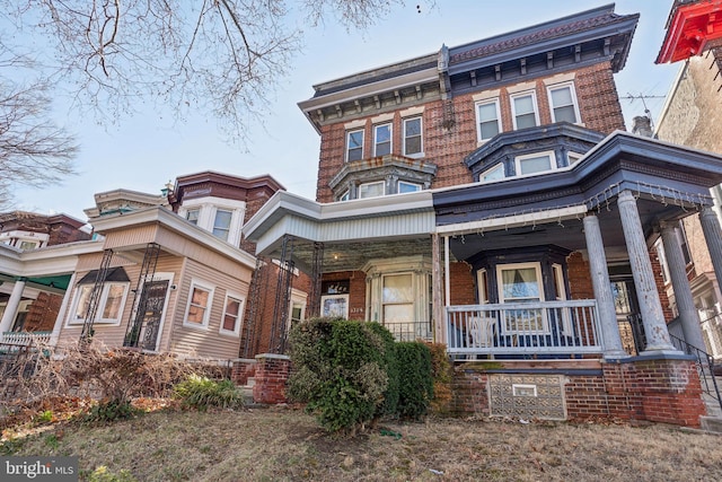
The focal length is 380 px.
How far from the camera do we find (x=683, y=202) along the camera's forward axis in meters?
6.84

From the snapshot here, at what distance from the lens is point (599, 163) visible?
6750mm

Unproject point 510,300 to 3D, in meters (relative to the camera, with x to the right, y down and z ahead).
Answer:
(3.65, 1.46, 9.23)

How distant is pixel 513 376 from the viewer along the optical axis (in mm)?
6672

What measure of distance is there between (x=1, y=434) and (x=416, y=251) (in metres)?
8.41

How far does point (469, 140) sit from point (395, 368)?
8706 mm

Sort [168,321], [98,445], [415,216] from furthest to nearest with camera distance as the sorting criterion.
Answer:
[168,321] → [415,216] → [98,445]

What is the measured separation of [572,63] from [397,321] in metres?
9.14

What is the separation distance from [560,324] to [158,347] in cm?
1054

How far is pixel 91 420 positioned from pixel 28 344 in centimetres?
158

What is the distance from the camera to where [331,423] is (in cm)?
419

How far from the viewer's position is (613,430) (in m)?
4.93

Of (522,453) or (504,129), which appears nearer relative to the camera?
(522,453)

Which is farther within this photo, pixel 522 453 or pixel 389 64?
pixel 389 64

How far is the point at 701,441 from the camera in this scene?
422 cm

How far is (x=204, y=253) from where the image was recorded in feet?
40.3

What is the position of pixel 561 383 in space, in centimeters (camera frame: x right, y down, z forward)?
(335, 238, 633)

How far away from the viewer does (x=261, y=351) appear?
1309 centimetres

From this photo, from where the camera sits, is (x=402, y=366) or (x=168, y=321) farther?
(x=168, y=321)

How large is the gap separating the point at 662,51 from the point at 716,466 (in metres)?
14.0

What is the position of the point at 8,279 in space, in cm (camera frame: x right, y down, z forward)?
(-1392, 151, 1491)

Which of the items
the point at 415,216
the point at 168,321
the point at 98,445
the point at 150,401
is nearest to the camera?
the point at 98,445

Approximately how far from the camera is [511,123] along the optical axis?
37.4 ft
